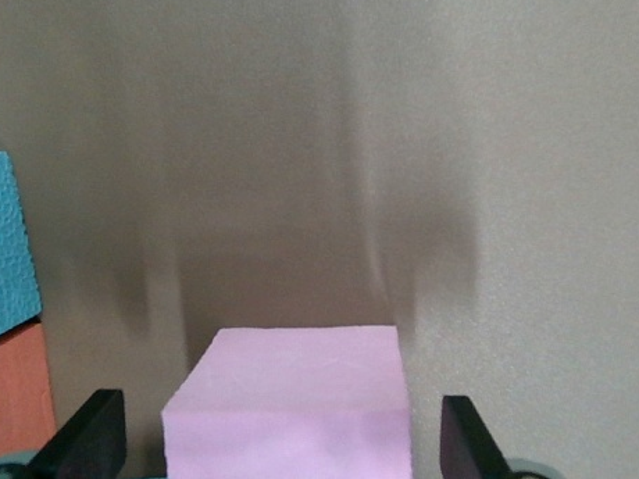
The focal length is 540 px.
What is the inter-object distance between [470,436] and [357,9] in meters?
0.129

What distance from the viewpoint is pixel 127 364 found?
19.8 cm

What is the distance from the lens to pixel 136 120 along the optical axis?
0.180m

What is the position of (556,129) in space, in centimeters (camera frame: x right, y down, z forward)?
(7.7, -3.6, 17.2)

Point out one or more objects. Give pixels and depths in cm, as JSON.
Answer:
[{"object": "pink block", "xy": [286, 436], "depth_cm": 13.1}]

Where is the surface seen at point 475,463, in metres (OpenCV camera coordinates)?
(0.034, 0.048, 0.118)

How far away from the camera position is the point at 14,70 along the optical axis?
0.180 metres

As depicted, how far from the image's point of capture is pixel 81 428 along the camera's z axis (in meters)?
0.129

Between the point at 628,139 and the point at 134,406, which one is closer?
the point at 628,139

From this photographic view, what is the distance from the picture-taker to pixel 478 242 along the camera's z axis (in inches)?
7.12

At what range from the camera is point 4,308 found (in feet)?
0.576

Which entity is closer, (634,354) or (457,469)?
(457,469)

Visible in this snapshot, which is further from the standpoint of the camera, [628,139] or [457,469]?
[628,139]

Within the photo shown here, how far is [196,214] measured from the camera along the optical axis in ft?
0.608

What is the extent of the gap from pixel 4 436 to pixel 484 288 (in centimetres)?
16.6

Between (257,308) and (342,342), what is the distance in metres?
0.034

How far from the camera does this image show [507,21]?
167 millimetres

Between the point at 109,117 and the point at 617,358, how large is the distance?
0.633 feet
